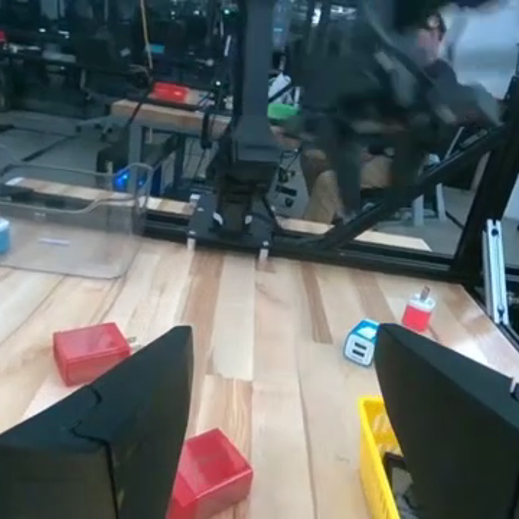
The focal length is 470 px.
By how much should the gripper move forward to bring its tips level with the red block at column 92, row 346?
Around 0.256 m.
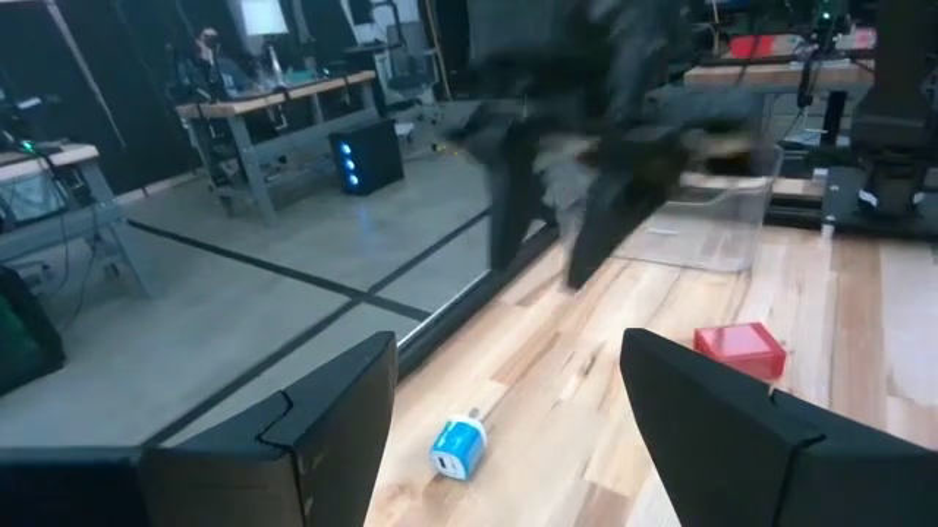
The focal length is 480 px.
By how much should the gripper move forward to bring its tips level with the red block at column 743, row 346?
Around 0.251 m.
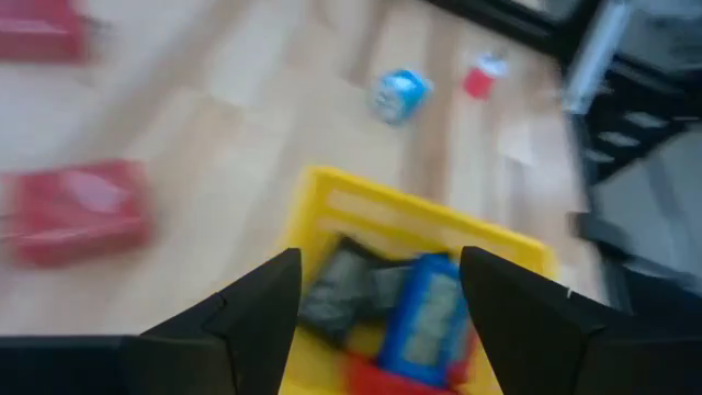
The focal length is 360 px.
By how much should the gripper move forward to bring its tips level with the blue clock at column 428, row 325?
Around 0.056 m.
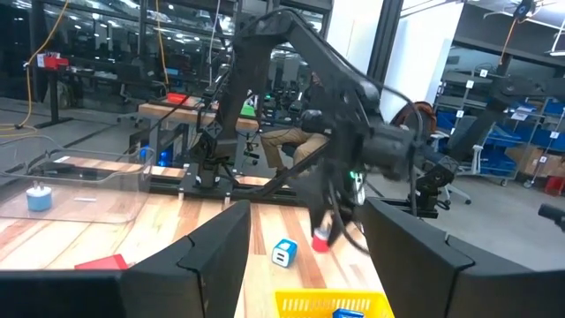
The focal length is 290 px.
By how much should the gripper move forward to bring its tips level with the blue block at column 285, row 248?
Around 0.313 m.
